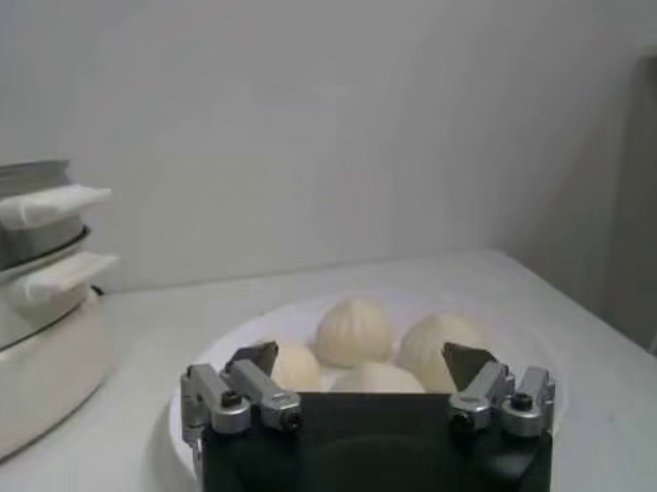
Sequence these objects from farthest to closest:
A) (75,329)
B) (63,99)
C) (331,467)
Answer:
(63,99) → (75,329) → (331,467)

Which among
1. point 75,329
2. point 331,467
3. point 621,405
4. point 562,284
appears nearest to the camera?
point 331,467

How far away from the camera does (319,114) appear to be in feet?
2.091

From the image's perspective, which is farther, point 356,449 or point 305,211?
point 305,211

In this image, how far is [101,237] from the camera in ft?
2.243

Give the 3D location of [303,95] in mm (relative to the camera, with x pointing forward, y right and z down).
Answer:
(628, -36, -215)

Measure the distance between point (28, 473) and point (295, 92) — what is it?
20.50 inches

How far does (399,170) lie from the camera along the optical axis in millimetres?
668

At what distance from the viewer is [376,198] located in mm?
680

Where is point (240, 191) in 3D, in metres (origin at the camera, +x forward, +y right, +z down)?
(0.668, -0.133, -0.082)

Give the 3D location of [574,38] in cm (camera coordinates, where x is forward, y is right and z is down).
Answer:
(62.0, 35.6, -30.1)

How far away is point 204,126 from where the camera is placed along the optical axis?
2.092 feet

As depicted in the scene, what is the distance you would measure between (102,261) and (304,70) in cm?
37.7

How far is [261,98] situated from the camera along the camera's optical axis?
2.060 feet

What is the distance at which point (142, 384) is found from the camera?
44.5 centimetres

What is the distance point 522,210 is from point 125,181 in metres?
0.618

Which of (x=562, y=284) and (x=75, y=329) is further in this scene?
(x=562, y=284)

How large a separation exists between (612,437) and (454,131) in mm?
463

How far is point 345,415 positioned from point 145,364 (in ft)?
1.307

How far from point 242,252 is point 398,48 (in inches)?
14.95

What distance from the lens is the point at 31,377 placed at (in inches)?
14.09

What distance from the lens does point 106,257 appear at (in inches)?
16.67

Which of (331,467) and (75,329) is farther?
(75,329)
